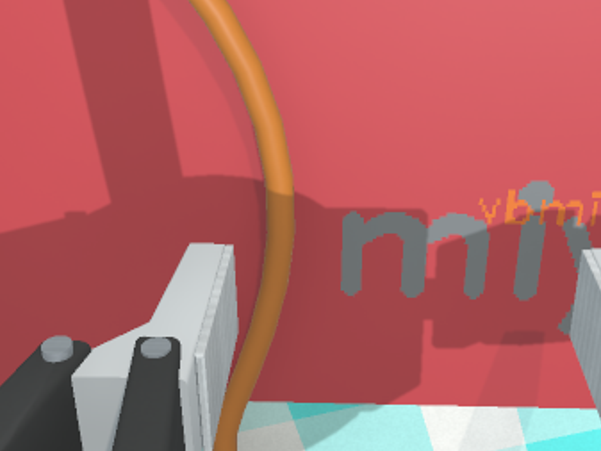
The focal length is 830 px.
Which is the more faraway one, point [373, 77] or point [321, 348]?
Point [321, 348].
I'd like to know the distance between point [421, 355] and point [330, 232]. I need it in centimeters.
3.9 cm.
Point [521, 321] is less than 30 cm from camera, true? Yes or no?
Yes.
